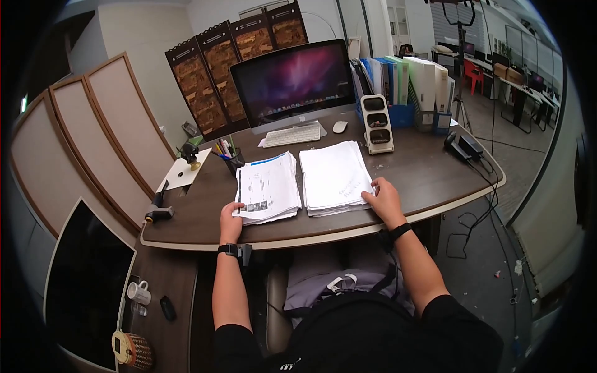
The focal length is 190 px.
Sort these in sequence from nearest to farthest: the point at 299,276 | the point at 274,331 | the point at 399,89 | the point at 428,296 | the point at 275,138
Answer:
the point at 428,296 → the point at 274,331 → the point at 299,276 → the point at 399,89 → the point at 275,138

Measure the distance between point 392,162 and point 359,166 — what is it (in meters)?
0.152

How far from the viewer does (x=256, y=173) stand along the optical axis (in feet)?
2.500

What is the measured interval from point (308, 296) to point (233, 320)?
0.908 ft

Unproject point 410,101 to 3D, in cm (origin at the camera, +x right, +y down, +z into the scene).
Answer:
(52.6, -37.3, 73.3)

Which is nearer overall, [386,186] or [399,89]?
[386,186]

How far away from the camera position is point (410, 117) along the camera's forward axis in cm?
76.7

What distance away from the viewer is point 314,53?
680 millimetres

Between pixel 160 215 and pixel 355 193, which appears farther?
pixel 160 215

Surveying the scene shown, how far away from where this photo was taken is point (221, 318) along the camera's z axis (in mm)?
313

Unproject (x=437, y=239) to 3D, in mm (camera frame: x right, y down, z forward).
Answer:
(773, 327, 822)

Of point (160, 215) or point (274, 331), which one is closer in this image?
point (274, 331)

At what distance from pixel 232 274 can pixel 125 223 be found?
113.5cm

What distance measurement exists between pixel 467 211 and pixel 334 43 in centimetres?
138.7

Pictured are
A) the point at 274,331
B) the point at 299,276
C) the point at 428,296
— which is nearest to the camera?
the point at 428,296

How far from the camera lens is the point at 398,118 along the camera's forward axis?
0.796 meters

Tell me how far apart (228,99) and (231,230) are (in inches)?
96.79

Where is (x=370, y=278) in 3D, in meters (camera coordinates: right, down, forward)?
(0.217, 0.292, 0.493)

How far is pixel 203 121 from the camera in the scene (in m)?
2.546

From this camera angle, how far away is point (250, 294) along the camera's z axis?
93.4 centimetres

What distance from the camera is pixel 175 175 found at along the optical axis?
0.968m

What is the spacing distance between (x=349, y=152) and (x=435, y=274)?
0.518m

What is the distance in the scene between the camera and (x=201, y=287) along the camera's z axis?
58.6 cm
